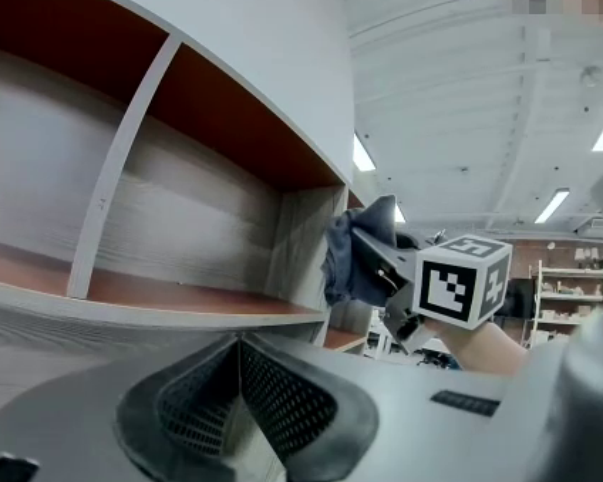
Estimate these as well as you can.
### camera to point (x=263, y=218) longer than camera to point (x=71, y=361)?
Yes

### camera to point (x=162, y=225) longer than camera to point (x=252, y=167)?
No

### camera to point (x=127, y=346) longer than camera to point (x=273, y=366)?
Yes

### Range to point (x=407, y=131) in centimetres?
219.2 cm.

